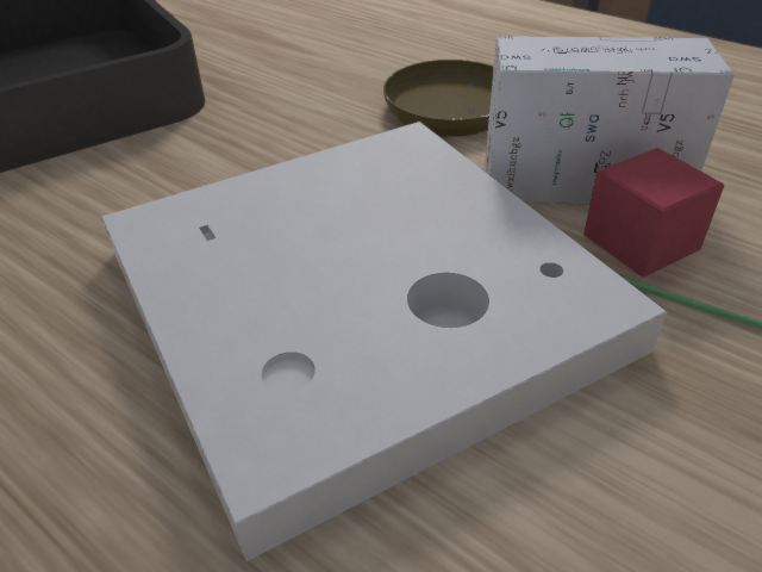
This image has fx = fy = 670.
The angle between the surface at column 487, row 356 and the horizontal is 0 degrees.
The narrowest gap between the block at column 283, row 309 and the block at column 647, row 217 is 3 centimeters.
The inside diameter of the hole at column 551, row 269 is 1 centimeter.
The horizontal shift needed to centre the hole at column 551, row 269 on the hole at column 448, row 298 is 5 centimeters.
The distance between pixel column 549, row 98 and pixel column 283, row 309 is 17 centimeters.
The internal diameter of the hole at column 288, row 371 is 2 centimeters.
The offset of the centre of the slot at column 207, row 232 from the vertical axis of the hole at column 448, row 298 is 12 centimeters.
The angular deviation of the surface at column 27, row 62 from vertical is 90 degrees.
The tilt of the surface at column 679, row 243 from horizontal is 90 degrees.
